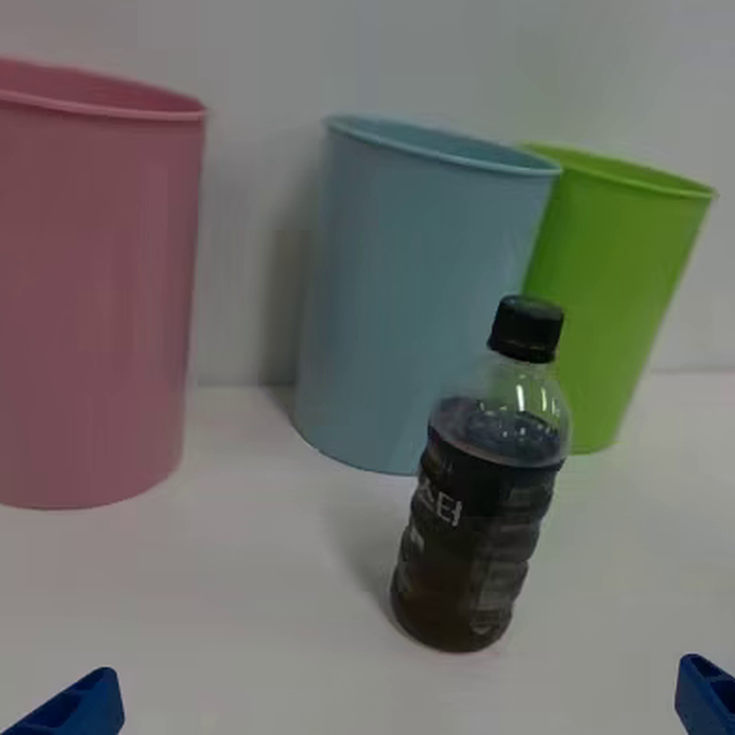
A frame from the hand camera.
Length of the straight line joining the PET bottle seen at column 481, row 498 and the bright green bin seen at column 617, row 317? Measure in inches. 11.2 inches or so.
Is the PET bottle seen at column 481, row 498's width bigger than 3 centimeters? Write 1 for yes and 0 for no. 1
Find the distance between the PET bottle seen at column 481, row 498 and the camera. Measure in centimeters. That's 34.5 centimeters.
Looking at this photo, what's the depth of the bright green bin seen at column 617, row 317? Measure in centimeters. I'd say 56.4 centimeters.
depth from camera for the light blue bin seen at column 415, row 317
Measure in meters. The light blue bin seen at column 415, row 317 sits about 0.481 meters away.
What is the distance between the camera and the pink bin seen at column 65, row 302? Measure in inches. About 14.7 inches.
